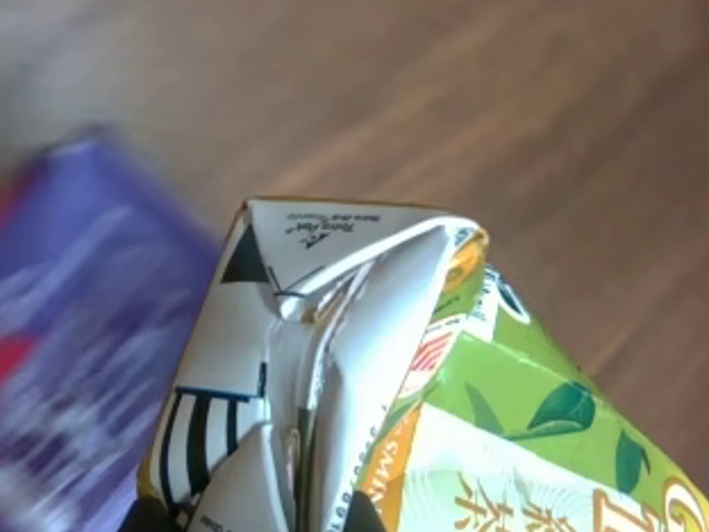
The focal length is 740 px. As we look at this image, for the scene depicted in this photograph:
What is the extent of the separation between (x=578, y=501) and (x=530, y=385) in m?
0.023

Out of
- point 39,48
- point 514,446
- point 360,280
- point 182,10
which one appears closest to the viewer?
point 360,280

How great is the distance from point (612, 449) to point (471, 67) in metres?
0.211

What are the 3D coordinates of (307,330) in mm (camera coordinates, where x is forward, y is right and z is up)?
(86, -6, -8)

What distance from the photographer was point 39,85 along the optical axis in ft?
0.800

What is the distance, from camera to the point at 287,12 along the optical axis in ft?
0.925

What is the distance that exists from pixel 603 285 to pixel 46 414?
264mm

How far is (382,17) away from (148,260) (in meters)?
0.149

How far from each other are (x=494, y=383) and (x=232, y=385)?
58 millimetres

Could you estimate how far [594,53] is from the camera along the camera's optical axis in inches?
13.74

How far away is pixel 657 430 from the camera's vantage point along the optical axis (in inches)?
15.55

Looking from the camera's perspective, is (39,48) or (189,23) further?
(189,23)

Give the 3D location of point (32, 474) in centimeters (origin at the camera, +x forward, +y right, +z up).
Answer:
(20.2, -9.3, -6.1)

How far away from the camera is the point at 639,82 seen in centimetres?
36.2

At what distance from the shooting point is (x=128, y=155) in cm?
26.1

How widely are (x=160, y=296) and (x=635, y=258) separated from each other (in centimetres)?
24.8

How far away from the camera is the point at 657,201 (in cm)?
37.6

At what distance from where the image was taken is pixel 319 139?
0.965 feet

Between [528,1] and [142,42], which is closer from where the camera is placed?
[142,42]

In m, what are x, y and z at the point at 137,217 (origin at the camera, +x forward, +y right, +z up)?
(0.210, -0.064, 0.014)

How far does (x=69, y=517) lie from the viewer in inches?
8.21

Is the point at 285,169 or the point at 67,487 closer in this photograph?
the point at 67,487

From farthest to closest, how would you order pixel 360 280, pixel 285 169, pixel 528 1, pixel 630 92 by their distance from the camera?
pixel 630 92 > pixel 528 1 > pixel 285 169 > pixel 360 280
